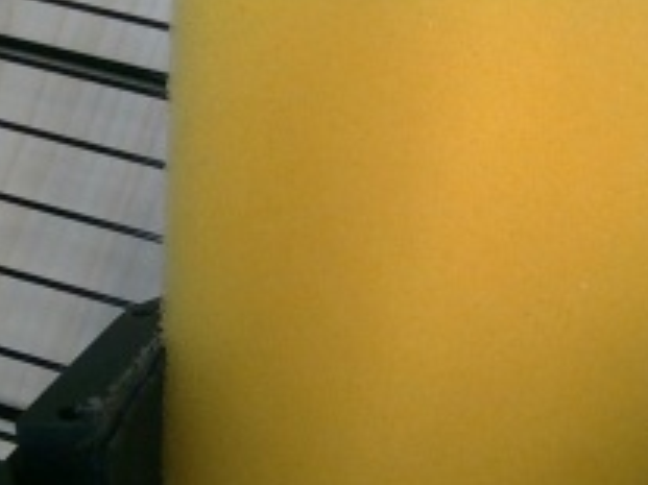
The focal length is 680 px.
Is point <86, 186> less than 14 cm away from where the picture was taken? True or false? False.
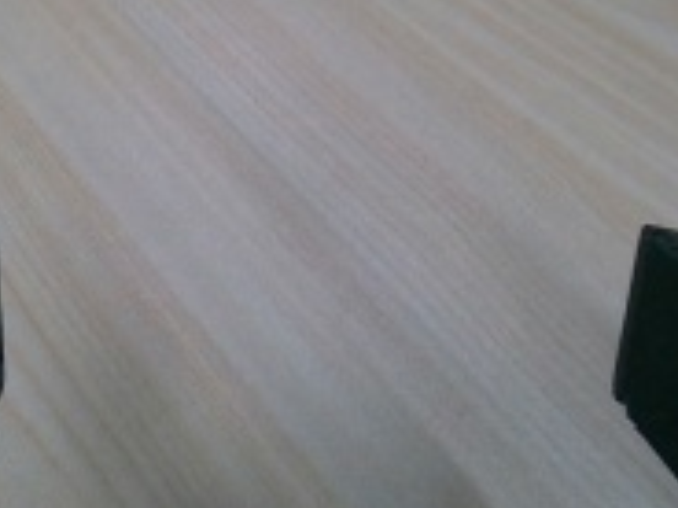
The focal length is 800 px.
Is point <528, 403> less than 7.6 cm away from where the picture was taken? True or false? False.
